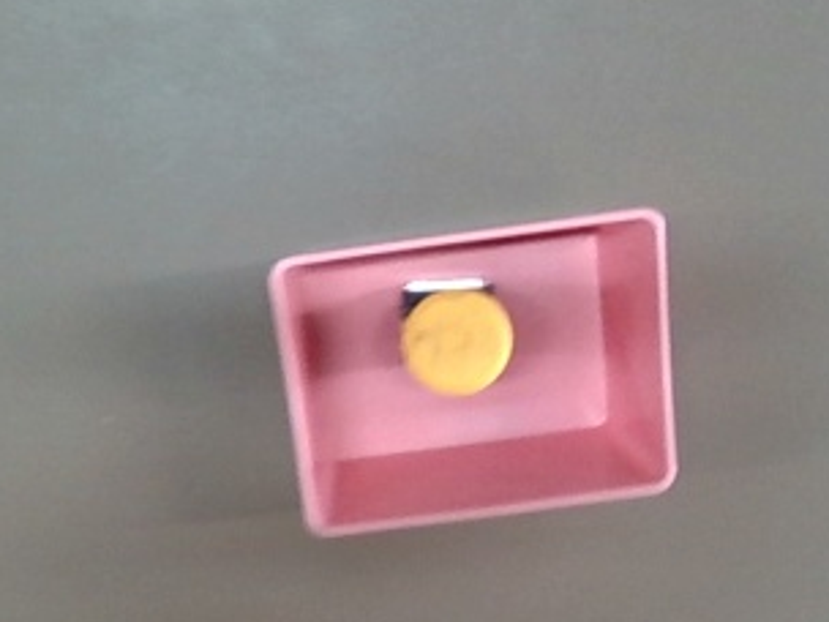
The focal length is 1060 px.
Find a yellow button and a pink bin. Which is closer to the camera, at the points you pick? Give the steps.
Yellow button: pixel (459, 336), depth ≈ 38.0 cm
Pink bin: pixel (574, 426), depth ≈ 47.3 cm
Comparison: 38.0 < 47.3
Closer: yellow button
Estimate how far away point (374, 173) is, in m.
0.443
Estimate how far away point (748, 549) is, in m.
0.492
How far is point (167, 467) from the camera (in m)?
0.480
